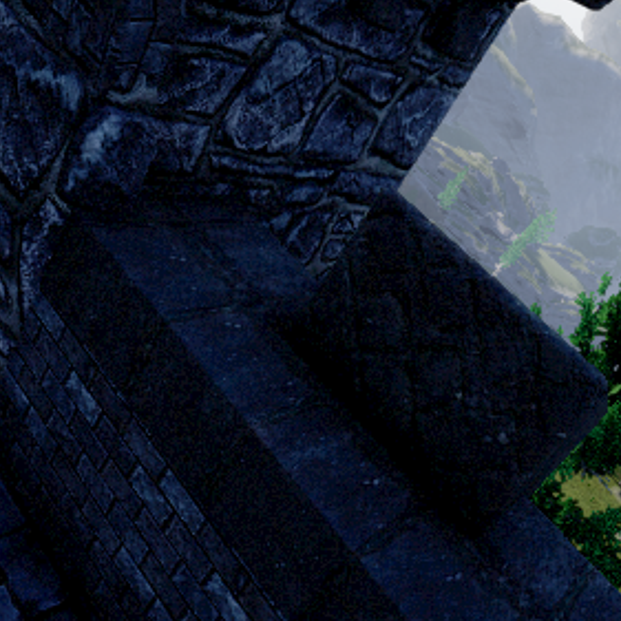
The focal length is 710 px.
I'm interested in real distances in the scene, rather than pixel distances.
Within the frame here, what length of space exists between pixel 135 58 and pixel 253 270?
51.6 inches

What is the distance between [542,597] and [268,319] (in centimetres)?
188

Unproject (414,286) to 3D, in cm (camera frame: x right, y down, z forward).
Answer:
(49, -12, 324)

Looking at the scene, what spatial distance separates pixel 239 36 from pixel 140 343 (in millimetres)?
1730

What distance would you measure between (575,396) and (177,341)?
178 centimetres

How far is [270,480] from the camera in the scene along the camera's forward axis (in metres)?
3.06

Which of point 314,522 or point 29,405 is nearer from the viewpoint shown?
point 314,522

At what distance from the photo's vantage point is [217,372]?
3260 millimetres

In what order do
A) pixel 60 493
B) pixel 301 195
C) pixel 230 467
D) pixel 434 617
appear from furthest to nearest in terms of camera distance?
pixel 301 195 → pixel 60 493 → pixel 230 467 → pixel 434 617

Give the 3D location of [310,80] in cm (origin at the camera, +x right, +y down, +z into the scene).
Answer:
(1, -147, 444)

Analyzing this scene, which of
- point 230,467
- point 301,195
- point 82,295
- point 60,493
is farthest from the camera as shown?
point 301,195

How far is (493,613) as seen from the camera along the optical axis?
2920mm

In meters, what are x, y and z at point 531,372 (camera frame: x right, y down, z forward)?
(0.94, 0.26, 2.93)

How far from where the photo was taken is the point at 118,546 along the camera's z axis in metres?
3.79

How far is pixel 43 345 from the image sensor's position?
4.04 metres

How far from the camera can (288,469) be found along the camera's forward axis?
9.86 feet

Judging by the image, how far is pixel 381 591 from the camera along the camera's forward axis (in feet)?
9.04

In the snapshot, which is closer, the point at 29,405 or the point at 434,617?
the point at 434,617

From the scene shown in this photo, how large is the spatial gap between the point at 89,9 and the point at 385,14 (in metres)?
1.71

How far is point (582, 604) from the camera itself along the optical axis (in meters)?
3.24

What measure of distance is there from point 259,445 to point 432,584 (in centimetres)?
91

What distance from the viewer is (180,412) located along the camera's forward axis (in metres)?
3.38
